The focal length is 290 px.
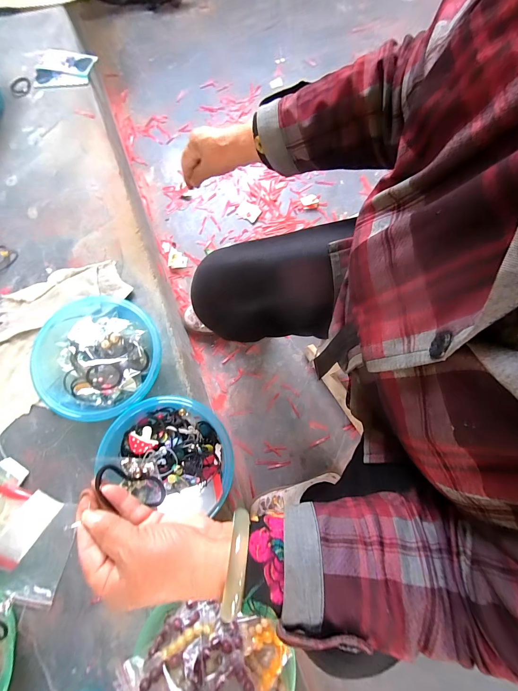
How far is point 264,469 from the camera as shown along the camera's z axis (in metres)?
0.732

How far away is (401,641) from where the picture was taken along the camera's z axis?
21.6cm

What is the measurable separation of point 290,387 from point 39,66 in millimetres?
1079

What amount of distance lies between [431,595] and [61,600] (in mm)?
598

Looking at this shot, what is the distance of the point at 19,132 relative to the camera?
2.418ft

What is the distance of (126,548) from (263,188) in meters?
0.953

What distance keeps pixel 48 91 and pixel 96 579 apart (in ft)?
3.576

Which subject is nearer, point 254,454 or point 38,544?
point 38,544

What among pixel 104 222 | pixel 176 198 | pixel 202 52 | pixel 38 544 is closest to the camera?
pixel 38 544

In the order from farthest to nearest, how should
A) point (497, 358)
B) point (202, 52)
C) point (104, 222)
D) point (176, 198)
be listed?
point (202, 52), point (176, 198), point (104, 222), point (497, 358)

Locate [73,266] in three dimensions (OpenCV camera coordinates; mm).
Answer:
(-411, -174, 651)

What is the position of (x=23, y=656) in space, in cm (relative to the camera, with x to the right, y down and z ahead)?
(-38.6, 50.9, 48.1)

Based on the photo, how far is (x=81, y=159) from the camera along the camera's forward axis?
0.718 metres

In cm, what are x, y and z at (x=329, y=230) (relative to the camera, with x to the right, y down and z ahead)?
(9.4, -15.3, 39.1)

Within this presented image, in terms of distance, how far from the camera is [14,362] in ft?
1.951

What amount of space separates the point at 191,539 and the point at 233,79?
1.346 metres

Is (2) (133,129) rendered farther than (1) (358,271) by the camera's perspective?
Yes

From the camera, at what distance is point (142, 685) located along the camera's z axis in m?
0.372

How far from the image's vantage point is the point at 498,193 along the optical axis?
14.9 cm

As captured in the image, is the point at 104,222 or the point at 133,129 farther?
the point at 133,129

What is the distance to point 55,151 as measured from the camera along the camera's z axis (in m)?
0.721

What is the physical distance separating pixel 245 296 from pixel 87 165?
64.3 centimetres

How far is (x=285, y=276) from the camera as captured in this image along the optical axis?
364mm
